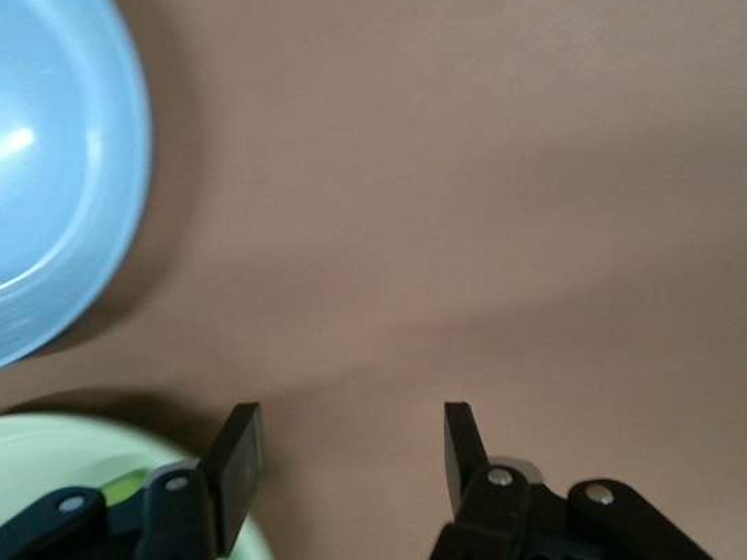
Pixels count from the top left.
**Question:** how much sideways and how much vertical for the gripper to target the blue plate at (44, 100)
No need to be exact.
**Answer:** left: 5 in, up: 4 in

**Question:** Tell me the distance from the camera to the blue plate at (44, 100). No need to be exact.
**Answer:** 9 in

